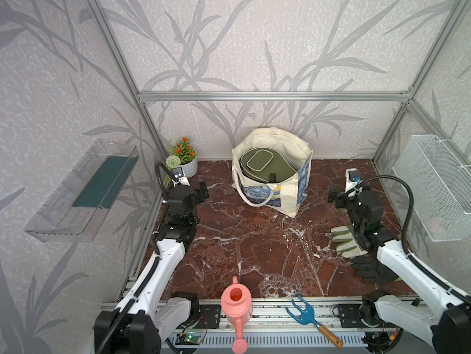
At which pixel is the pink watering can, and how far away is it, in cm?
(237, 307), 66.9 cm
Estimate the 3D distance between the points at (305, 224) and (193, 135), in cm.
72.4
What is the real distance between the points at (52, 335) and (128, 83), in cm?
86.6
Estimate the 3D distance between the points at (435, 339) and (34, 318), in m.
0.928
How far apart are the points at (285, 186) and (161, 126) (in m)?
0.695
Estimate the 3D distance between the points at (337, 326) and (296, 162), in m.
0.643
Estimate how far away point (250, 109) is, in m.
1.040
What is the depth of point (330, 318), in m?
0.759
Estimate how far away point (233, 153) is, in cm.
89.3
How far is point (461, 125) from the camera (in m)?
0.750
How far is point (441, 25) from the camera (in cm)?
77.7
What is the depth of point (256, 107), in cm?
102.8
